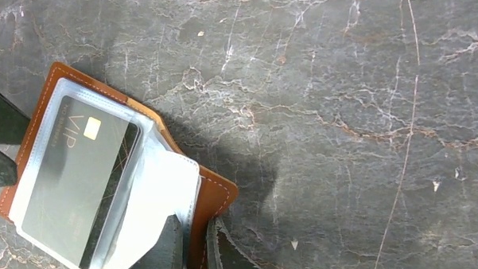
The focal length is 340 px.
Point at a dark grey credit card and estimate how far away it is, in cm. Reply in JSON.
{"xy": [94, 138], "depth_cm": 18.6}
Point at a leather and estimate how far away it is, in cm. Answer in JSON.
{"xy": [218, 192], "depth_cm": 14.2}
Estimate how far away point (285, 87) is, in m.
0.149
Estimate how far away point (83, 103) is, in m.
0.190
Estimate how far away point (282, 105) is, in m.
0.150
